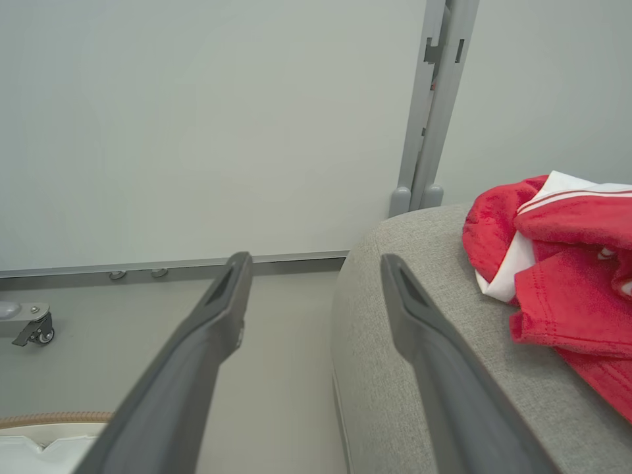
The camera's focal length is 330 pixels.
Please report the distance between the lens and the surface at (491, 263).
It's about 26.4 centimeters away.

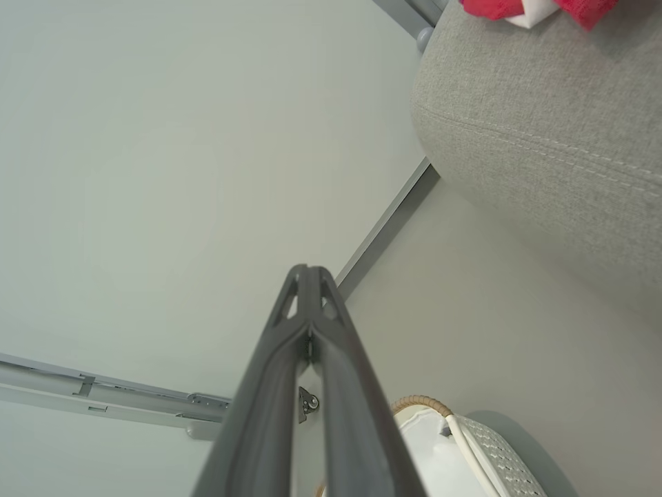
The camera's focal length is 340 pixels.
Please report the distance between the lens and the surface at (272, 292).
It's about 76.8 centimeters away.

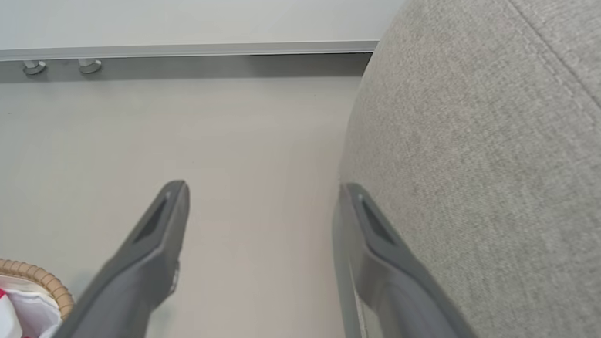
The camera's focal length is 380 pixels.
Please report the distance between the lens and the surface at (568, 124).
It's about 13.8 centimeters away.

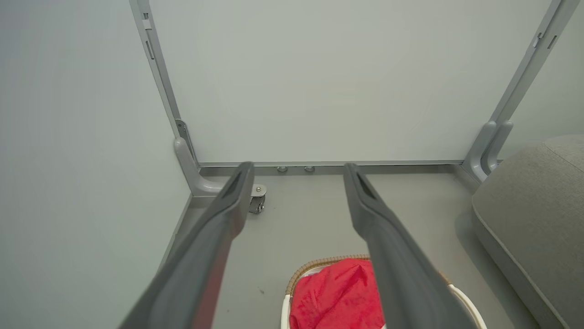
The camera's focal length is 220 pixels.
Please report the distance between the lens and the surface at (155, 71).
It's about 43.9 centimeters away.

